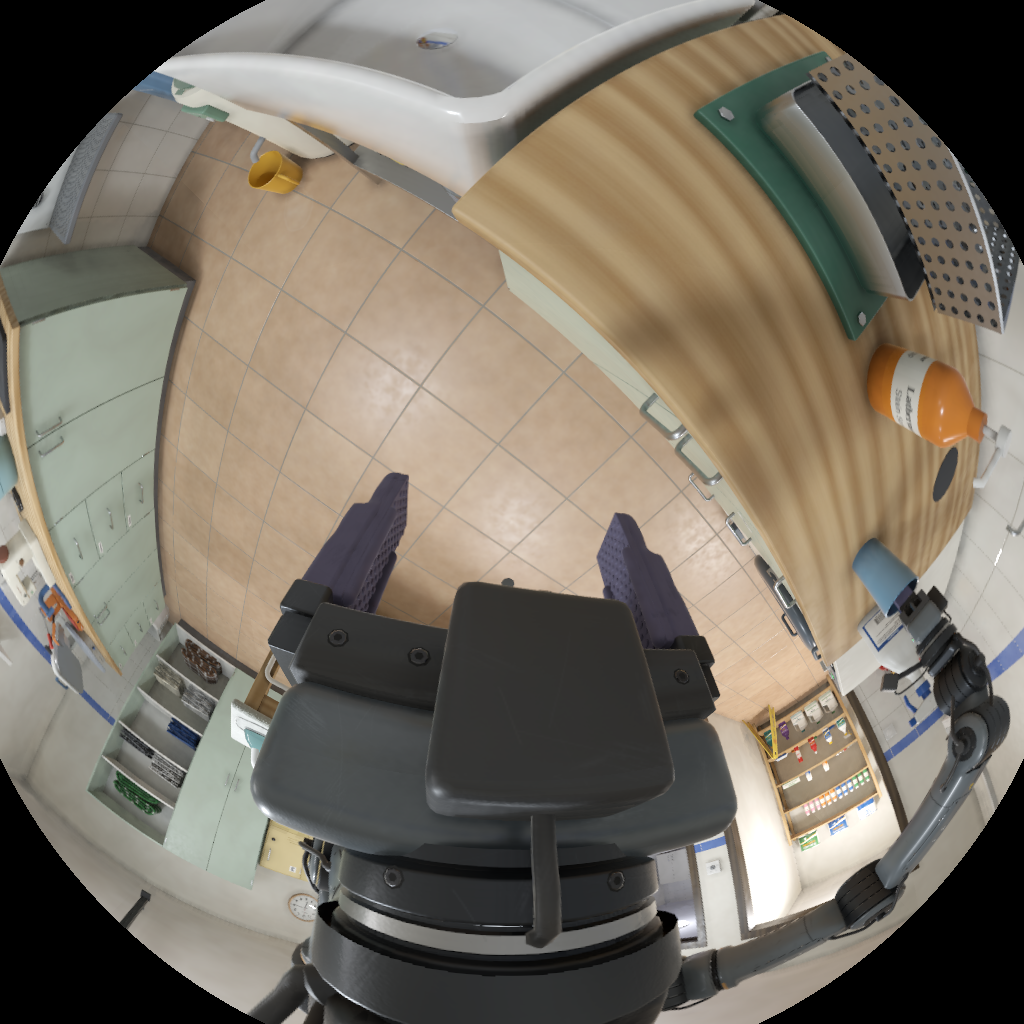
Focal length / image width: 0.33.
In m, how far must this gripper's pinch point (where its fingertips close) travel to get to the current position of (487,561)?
1.29

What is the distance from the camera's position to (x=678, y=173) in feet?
0.44

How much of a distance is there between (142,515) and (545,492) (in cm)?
218.0

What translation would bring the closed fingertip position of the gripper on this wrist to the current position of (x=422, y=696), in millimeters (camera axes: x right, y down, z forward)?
(-15, 31, -102)

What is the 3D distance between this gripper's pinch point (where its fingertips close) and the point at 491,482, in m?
1.08

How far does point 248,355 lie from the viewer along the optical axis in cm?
93.9

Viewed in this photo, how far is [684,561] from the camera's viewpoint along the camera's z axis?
4.705ft

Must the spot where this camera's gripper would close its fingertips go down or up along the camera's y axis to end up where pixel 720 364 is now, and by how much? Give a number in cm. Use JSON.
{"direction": "up", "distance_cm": 11.6}

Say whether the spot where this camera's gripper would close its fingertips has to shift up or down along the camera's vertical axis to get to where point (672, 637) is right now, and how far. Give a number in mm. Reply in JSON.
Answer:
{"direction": "down", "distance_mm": 36}

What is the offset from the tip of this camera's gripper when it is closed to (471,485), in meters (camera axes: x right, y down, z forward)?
(-0.146, -0.100, 1.083)

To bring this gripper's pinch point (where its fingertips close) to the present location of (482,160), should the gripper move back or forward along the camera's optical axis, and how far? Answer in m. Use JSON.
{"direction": "forward", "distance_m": 0.021}

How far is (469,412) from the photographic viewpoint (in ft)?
3.60

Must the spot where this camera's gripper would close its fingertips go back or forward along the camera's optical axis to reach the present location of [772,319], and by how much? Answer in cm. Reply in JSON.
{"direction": "forward", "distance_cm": 2.9}

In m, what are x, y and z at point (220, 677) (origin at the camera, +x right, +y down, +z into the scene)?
(-2.755, 1.564, 2.133)

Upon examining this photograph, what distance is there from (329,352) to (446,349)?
0.42 meters

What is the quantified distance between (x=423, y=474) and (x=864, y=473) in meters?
1.22

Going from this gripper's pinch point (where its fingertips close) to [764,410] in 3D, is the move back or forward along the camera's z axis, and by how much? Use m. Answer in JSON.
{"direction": "forward", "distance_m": 0.071}

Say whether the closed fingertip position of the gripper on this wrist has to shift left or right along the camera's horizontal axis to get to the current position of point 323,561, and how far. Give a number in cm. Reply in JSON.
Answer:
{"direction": "left", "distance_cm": 5.5}

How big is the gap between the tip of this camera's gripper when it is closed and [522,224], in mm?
191

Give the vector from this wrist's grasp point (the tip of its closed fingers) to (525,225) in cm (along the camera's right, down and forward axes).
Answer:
(1.0, -19.0, 1.1)
